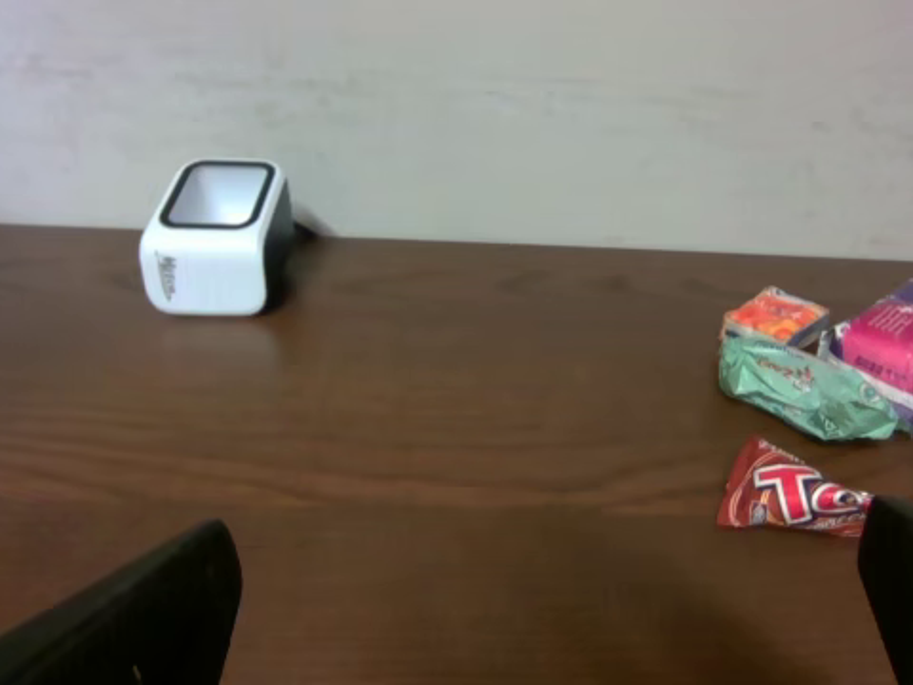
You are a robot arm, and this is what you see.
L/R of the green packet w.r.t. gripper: right
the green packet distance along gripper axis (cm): 26.0
